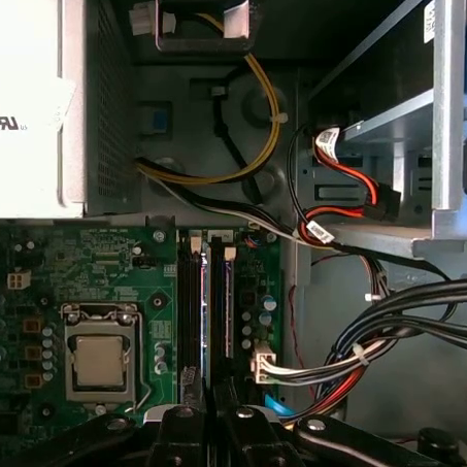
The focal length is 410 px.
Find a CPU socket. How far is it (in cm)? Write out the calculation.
Location: (103, 345)
Edges: (101, 303), (101, 402)
Size in the image = 402 - 303 = 99 px
Physical size ≈ 6.5 cm
Distance = focal length * physical size / size in the image = 410 * 6.5 / 99 = 26.9 cm
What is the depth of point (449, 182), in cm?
11.7
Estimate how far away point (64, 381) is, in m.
0.270
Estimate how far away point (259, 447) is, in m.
0.086
